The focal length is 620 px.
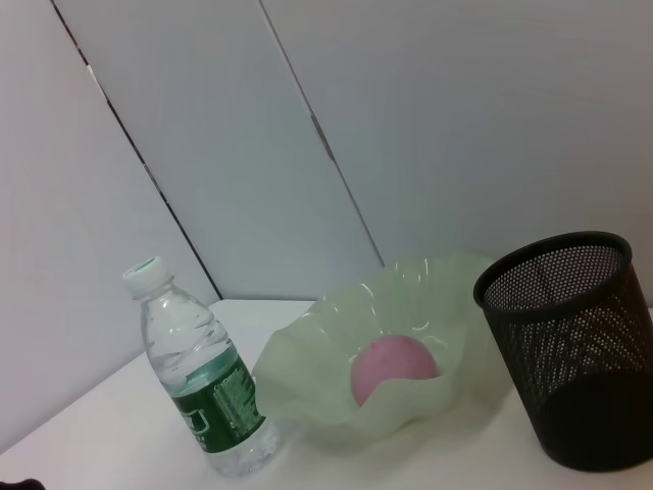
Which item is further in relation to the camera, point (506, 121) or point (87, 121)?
point (87, 121)

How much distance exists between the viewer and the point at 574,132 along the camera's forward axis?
1.342 feet

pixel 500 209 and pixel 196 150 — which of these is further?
pixel 196 150

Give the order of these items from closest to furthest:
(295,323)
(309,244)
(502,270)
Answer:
(502,270)
(295,323)
(309,244)

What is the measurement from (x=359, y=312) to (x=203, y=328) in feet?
0.53

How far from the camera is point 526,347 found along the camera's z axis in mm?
313

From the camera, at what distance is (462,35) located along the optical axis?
42.7 centimetres

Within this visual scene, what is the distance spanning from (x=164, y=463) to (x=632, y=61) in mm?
477

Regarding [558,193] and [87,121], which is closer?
[558,193]

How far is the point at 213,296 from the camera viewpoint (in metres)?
0.94

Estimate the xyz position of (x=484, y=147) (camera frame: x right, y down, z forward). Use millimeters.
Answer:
(113, -74, 464)

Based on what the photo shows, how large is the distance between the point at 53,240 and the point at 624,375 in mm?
710

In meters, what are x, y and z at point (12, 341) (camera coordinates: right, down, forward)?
(-0.396, 0.118, 0.770)

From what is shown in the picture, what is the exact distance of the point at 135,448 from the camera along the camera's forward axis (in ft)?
1.98

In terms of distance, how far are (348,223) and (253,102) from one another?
156 millimetres

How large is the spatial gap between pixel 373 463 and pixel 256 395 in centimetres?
9.9

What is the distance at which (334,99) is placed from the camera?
1.796 ft

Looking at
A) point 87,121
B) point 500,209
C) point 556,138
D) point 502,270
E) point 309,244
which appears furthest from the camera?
point 87,121

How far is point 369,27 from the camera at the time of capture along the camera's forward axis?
1.571 ft

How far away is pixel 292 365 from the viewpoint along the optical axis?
521 millimetres

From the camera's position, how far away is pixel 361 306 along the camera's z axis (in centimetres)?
56.9

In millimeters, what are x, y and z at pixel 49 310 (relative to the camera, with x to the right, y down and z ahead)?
(-363, 83, 799)

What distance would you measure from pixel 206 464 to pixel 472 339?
255mm
